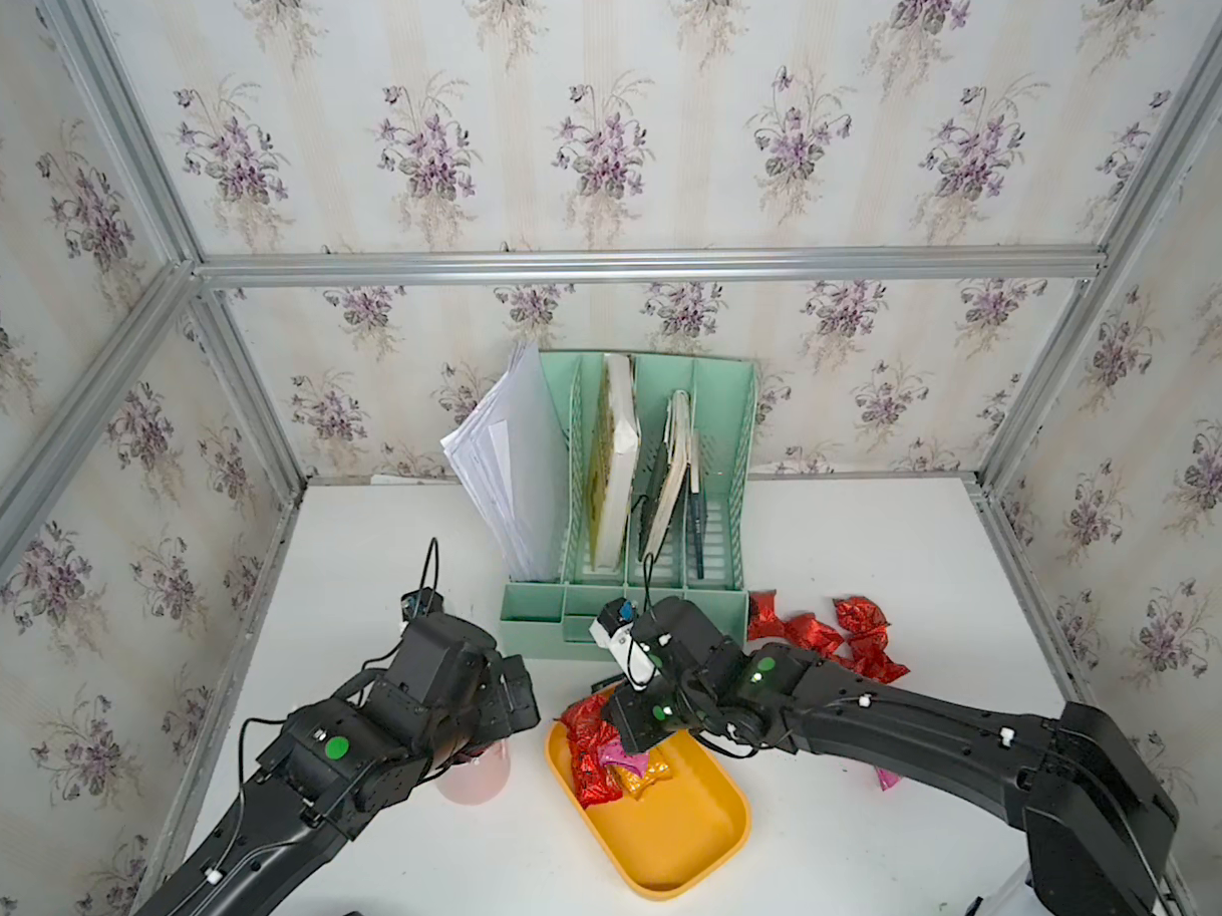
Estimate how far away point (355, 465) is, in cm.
124.7
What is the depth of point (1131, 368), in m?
0.970
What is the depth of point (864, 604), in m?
1.029
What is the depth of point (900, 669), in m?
0.967
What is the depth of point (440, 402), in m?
1.159
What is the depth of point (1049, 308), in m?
1.047
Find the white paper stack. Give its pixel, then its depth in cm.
(510, 449), 92.0 cm
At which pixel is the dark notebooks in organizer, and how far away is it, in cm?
(674, 475), 97.7 cm
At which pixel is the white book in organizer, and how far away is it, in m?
(618, 430), 0.910 m
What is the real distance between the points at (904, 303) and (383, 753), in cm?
94.7
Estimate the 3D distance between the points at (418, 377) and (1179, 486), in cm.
103.7
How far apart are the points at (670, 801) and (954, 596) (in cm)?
53.4
